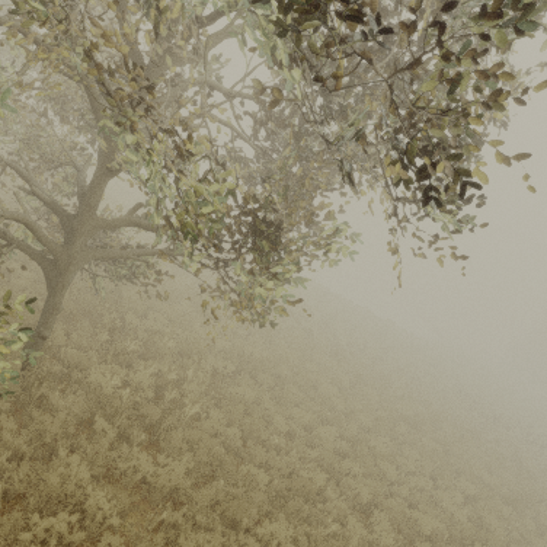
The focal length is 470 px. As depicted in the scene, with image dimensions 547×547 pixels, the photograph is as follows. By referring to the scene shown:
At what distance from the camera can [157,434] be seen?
7.68 m

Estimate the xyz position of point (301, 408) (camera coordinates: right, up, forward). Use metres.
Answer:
(0.77, -3.69, 12.21)

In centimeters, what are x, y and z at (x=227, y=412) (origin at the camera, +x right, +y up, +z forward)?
(-102, -311, 993)

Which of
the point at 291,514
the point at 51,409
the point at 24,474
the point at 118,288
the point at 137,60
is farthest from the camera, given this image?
the point at 118,288

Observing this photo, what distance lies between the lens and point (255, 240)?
5.75 metres

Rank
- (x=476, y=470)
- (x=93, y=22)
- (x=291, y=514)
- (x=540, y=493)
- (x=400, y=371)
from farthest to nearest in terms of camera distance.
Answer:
(x=400, y=371) → (x=540, y=493) → (x=476, y=470) → (x=291, y=514) → (x=93, y=22)

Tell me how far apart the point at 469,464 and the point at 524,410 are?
25.1 meters

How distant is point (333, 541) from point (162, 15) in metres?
6.98

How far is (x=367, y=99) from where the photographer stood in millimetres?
4436

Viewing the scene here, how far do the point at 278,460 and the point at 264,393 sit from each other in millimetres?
2693

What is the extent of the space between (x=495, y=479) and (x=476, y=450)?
286 cm

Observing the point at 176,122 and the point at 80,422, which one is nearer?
the point at 176,122

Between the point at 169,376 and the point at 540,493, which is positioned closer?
the point at 169,376

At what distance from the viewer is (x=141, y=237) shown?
1840 centimetres

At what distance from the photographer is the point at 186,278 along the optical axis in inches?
653

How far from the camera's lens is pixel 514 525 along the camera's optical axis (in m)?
12.5

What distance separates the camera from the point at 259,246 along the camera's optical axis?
19.0 ft

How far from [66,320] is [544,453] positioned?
81.8 feet

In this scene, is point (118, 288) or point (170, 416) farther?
point (118, 288)

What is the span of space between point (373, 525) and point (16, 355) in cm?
728

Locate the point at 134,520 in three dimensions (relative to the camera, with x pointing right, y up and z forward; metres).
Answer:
(-1.91, -3.39, 5.92)
